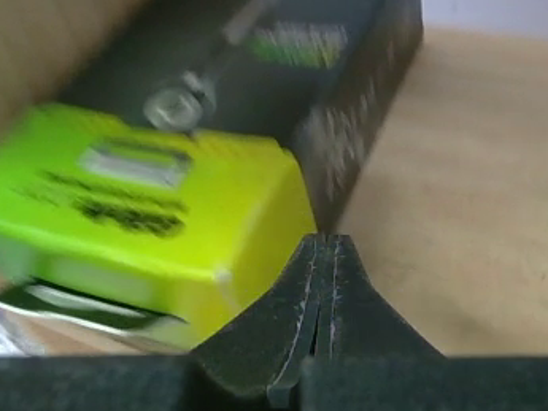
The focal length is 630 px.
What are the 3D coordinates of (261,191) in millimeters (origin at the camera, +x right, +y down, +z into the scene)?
(-3, -4, 176)

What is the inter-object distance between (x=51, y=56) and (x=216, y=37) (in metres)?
0.06

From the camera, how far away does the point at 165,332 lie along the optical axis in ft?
0.62

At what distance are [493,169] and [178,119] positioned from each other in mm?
118

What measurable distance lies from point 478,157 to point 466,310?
0.07 meters

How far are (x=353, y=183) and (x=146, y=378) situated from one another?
205 mm

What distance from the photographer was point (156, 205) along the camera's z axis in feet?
0.60

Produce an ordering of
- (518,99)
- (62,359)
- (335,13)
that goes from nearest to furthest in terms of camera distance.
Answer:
1. (62,359)
2. (335,13)
3. (518,99)

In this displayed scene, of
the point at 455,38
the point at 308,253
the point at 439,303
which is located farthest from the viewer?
the point at 455,38

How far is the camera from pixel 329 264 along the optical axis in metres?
0.12

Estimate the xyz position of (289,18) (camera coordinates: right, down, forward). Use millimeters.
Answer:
(6, -70, 232)

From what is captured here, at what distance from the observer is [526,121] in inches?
9.59

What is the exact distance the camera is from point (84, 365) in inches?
1.48

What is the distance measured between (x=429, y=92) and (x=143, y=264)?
0.509 feet

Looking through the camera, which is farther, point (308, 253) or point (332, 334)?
point (308, 253)

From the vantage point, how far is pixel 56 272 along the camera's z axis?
195mm

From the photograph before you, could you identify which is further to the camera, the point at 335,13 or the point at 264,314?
the point at 335,13

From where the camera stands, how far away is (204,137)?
0.645 ft

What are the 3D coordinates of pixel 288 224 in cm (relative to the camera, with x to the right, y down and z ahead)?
(0.5, 0.6, 19.0)

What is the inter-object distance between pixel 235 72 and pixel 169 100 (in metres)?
0.02

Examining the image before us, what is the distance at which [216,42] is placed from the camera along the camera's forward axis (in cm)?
23.1

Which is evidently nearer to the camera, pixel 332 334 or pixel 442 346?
pixel 332 334

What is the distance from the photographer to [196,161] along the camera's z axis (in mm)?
190
